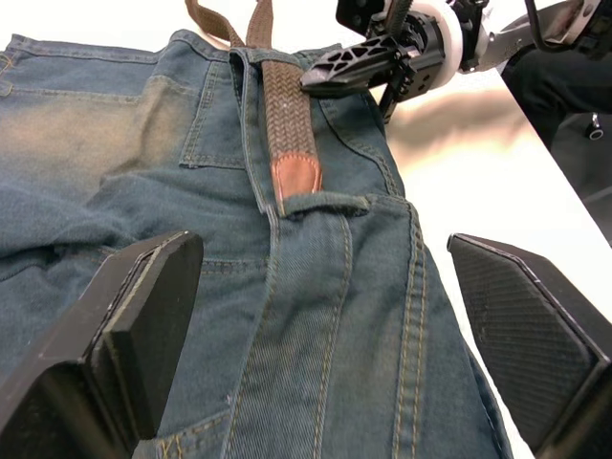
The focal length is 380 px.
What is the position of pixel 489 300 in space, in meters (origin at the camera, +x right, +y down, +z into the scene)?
(0.041, 0.016, 0.084)

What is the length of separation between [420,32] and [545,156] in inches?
6.15

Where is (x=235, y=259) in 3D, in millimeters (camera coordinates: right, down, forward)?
(-44, 19, 236)

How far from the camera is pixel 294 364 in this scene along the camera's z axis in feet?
0.600

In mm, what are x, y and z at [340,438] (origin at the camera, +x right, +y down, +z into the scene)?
(16, 96, 171)

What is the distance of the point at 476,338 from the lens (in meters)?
0.091

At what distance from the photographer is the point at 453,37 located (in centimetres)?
24.6

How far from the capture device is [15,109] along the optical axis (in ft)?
0.987

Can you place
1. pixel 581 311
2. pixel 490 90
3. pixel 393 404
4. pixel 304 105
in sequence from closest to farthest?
pixel 581 311 < pixel 393 404 < pixel 304 105 < pixel 490 90

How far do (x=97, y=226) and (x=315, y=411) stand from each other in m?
0.165

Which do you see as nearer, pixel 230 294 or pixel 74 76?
pixel 230 294

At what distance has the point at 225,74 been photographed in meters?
0.330

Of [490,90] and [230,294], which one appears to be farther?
[490,90]

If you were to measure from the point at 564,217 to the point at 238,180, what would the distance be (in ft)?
0.800

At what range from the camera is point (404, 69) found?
0.248 metres

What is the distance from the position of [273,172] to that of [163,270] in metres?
0.158

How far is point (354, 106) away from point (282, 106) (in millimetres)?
81

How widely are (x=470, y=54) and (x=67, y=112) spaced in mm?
318

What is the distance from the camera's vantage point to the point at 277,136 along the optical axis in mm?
234

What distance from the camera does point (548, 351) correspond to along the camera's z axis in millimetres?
65

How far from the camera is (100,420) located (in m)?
0.062

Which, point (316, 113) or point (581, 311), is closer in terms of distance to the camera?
point (581, 311)

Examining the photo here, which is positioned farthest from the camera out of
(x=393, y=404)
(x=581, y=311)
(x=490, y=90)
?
(x=490, y=90)
